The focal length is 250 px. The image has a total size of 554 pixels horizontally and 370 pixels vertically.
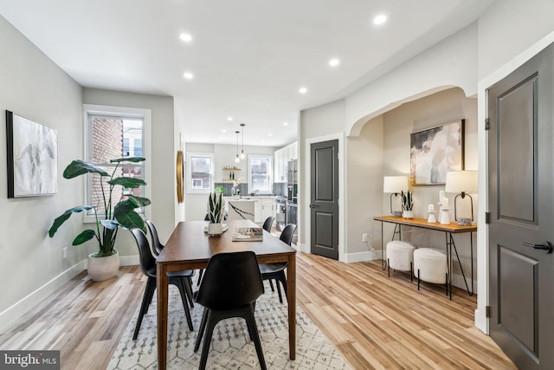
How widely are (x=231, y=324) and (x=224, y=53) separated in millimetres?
2753

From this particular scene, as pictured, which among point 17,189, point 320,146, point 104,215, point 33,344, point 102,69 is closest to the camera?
point 33,344

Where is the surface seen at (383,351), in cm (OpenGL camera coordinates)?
(80, -126, -192)

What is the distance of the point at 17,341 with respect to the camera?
6.69 ft

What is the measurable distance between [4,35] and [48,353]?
270 centimetres

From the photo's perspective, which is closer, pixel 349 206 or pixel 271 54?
pixel 271 54

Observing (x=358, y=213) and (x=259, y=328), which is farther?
(x=358, y=213)

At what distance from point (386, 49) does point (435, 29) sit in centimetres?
46

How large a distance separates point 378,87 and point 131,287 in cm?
417

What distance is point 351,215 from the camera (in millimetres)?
4234

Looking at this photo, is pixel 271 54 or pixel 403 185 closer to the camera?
pixel 271 54

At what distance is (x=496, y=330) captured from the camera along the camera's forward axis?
1.99m

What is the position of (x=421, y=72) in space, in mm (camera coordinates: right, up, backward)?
(1623, 1267, -2854)

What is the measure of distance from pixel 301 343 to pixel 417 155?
121 inches

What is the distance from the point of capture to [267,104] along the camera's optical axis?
14.9 ft

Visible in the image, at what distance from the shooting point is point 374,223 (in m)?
4.36

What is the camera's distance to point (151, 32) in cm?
237

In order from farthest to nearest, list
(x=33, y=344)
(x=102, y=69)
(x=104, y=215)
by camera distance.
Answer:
(x=104, y=215), (x=102, y=69), (x=33, y=344)

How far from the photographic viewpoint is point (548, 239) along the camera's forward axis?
57.4 inches

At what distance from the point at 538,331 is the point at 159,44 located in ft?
12.4

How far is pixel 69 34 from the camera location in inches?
95.0

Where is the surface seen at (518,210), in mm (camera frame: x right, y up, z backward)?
(1650, -178, -1734)

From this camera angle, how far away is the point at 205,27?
2311 millimetres
